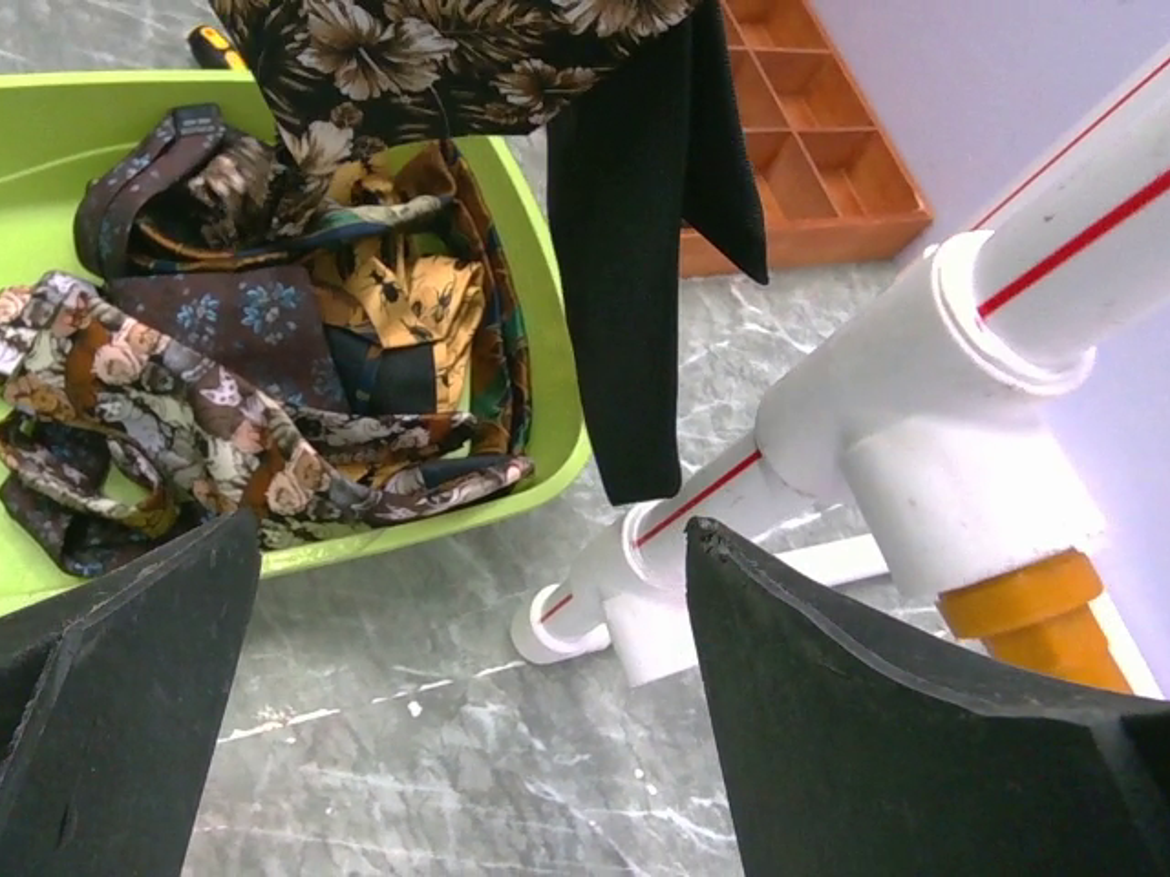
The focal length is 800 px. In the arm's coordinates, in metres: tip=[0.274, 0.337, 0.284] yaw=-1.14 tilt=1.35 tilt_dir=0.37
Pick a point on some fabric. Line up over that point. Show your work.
Fabric: pixel (92, 369)
Spot straight below the gripper: (350, 721)
Offset right in the image ≈ -0.133 m
Offset up in the image ≈ 0.137 m
Image right, in the arm's axes = (cos(yaw), sin(yaw)) = (cos(-1.14), sin(-1.14)) = (0.418, -0.909)
Image up, in the arm's axes = (-sin(yaw), cos(yaw)) = (0.909, 0.418)
Move = offset right · image right + offset up · image up = -0.133 · (0.418, -0.909) + 0.137 · (0.909, 0.418) = (0.069, 0.178) m
Target = tip + move = (0.274, 0.337) + (0.069, 0.178) = (0.343, 0.515) m
Distance to move = √(0.069² + 0.178²) = 0.191 m
Lined up before moving (within 0.02 m)? 0.191 ≥ 0.02, so no
